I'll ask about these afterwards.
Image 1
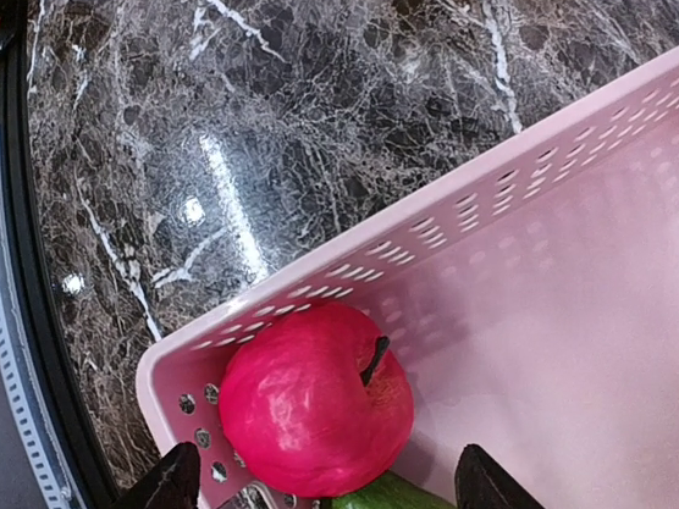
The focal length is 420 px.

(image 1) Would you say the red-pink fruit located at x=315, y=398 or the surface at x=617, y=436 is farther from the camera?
the surface at x=617, y=436
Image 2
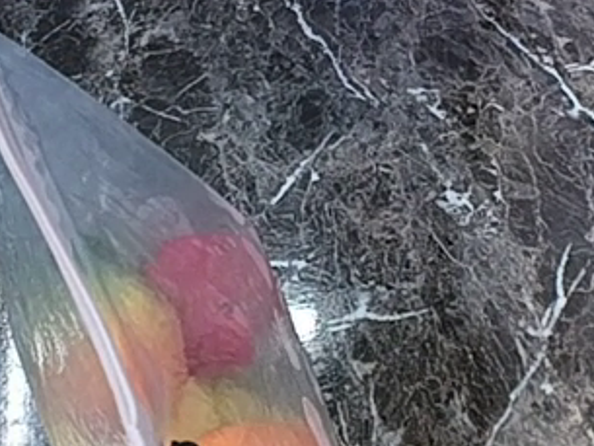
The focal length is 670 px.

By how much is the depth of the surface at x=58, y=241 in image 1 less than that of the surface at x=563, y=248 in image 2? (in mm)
202 millimetres
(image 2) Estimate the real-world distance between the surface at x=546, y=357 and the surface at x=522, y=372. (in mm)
21 millimetres
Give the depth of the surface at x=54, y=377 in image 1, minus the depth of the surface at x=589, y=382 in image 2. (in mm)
-148 millimetres
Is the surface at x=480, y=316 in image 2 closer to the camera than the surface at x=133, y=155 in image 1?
no
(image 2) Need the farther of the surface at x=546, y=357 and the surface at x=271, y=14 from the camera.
the surface at x=271, y=14
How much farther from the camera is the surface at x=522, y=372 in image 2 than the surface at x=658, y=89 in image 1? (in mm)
326 millimetres
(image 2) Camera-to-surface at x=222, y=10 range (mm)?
648 millimetres
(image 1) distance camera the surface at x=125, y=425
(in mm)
245 millimetres
